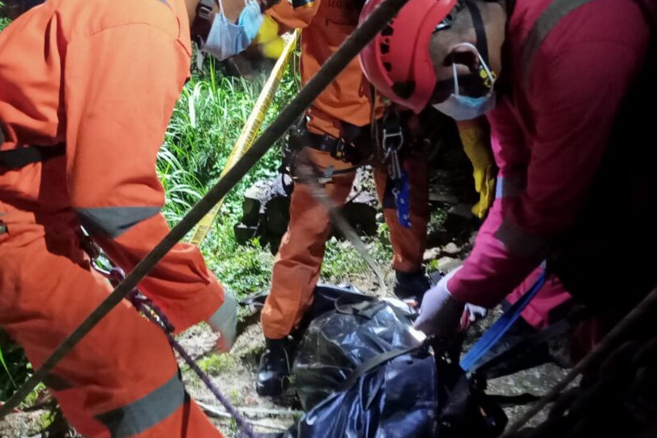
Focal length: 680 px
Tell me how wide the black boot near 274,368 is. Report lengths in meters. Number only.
0.10

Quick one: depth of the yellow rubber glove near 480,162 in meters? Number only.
2.24

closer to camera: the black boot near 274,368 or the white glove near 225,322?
white glove

